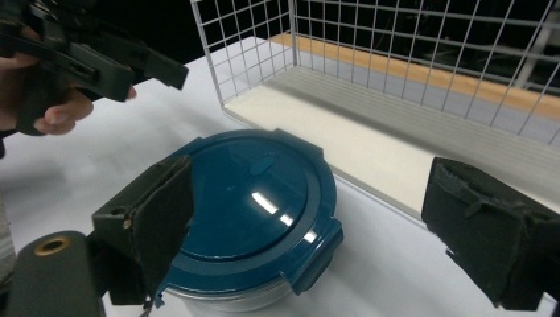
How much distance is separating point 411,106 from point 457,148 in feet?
0.283

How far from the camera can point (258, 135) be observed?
248mm

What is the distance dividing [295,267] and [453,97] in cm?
33.4

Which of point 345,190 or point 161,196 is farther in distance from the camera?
point 345,190

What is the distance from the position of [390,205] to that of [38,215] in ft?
1.170

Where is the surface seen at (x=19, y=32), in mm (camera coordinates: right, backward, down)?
(-172, -189, -83)

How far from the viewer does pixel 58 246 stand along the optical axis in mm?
60

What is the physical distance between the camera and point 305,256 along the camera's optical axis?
16.2 centimetres

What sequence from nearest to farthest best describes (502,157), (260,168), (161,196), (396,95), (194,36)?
(161,196)
(260,168)
(502,157)
(396,95)
(194,36)

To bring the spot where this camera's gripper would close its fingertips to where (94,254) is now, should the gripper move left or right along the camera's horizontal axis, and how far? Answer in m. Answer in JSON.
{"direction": "left", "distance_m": 0.049}

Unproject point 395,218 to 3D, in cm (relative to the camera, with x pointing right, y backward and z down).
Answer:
(10.3, -25.5, 5.4)

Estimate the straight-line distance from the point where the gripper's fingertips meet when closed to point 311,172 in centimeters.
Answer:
10.1

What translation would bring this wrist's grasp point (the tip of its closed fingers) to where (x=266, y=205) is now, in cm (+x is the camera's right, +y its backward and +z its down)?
(-1.8, -8.0, 2.5)

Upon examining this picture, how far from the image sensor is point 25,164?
371 mm

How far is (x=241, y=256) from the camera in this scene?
0.166m

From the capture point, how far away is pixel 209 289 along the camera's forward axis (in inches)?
6.11

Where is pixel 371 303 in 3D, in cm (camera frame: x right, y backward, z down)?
(6.6, -20.4, 10.4)

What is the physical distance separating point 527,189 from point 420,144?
96 millimetres

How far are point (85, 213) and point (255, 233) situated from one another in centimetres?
22.2

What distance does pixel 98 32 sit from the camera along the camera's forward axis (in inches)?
9.61

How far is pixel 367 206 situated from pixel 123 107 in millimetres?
404

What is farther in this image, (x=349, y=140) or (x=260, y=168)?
(x=349, y=140)

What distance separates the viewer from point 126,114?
442mm

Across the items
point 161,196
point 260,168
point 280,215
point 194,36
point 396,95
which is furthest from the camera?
point 194,36

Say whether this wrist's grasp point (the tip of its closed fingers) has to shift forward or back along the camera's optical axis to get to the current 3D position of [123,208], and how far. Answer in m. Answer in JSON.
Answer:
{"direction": "back", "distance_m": 0.048}

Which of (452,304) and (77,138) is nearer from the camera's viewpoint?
(452,304)

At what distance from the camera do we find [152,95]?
480 millimetres
